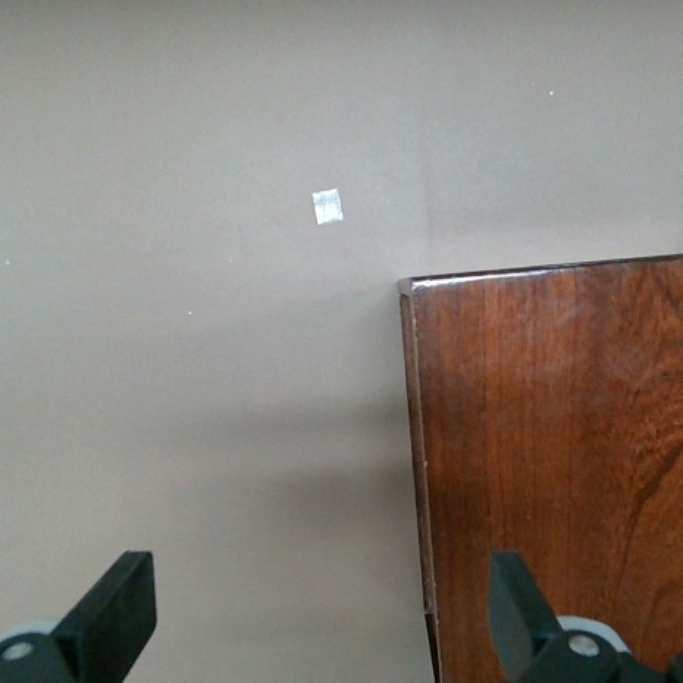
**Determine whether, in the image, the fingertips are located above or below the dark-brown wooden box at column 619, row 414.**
below

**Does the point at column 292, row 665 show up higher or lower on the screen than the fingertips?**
lower

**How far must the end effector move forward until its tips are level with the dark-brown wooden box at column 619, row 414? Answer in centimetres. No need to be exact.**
roughly 18 centimetres

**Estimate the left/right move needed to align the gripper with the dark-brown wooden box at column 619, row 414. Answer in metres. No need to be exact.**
right: 0.17 metres

